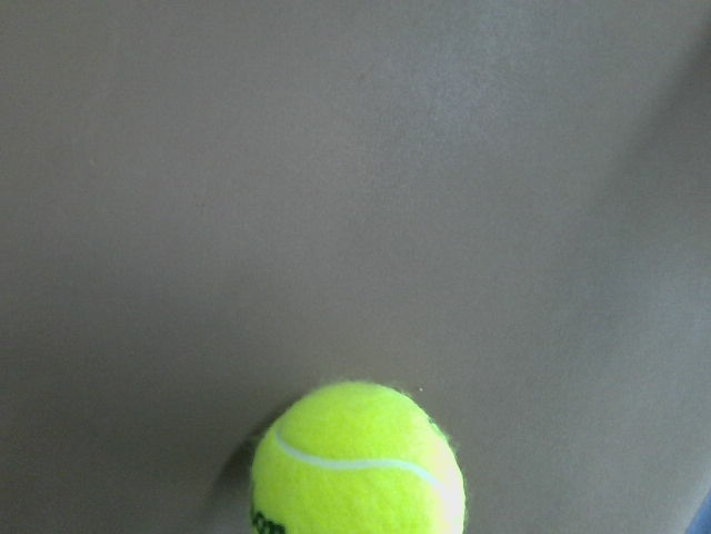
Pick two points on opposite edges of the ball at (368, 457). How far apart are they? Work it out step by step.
Actual span ≈ 6.1 cm
Endpoints: (254, 457), (454, 457)
Apparent span = 454 - 254 = 200 px
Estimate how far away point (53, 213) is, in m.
0.19
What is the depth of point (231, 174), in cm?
19.6
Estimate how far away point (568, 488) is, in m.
0.21
